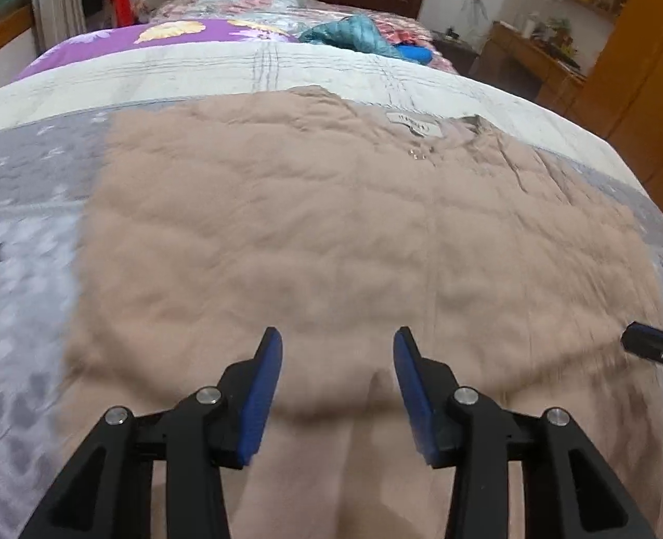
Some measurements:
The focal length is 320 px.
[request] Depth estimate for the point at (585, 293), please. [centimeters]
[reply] 21.2 cm
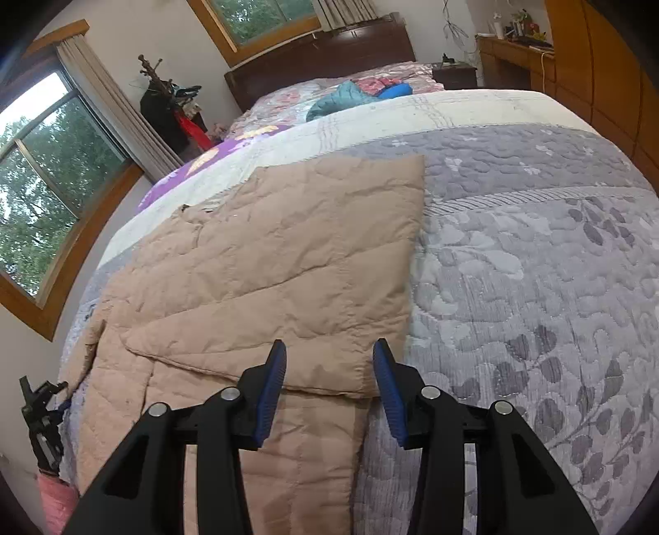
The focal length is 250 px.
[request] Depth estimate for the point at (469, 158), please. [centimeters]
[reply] 22.2 cm
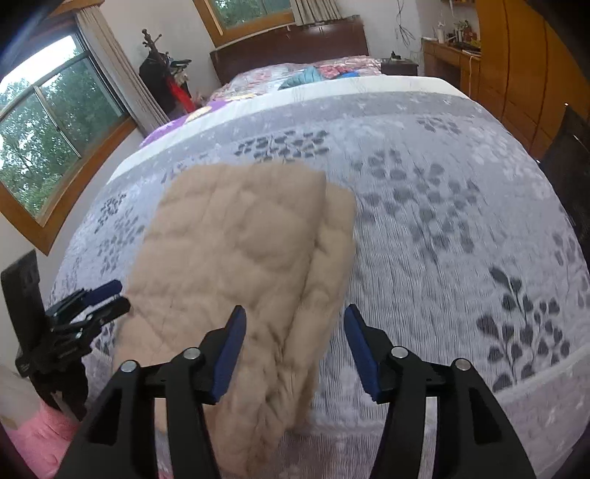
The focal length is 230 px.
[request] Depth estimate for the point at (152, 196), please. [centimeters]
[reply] 46.1 cm
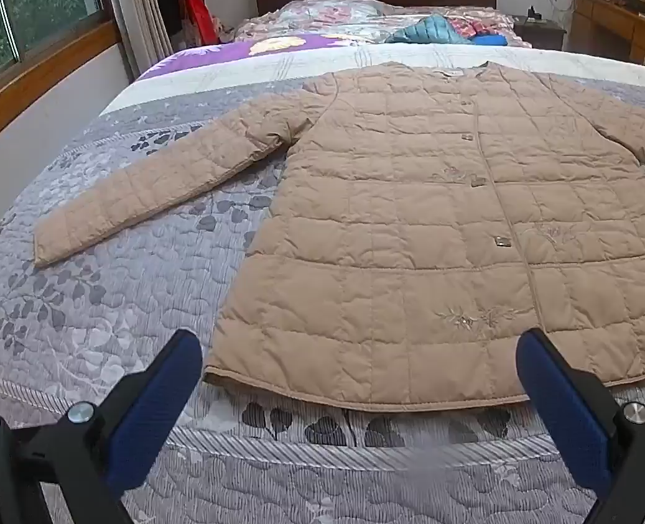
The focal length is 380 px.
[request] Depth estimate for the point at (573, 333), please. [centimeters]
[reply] 24.5 cm
